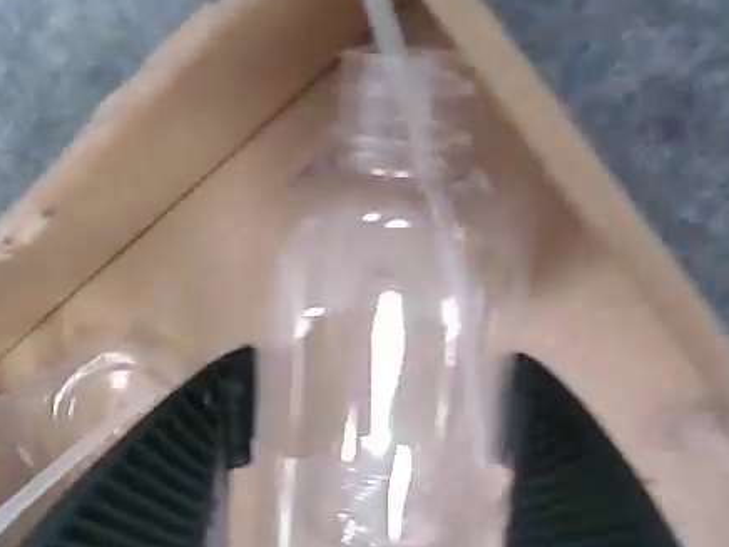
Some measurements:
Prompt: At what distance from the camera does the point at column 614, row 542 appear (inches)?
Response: roughly 3.6 inches

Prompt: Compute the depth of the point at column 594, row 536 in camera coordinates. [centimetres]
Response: roughly 9.2 centimetres

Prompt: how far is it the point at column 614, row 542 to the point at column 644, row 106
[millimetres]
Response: roughly 79 millimetres

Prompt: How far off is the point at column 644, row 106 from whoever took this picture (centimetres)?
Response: roughly 13.4 centimetres

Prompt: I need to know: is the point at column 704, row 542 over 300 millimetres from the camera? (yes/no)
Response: no

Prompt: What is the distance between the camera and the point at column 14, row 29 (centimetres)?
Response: roughly 17.3 centimetres

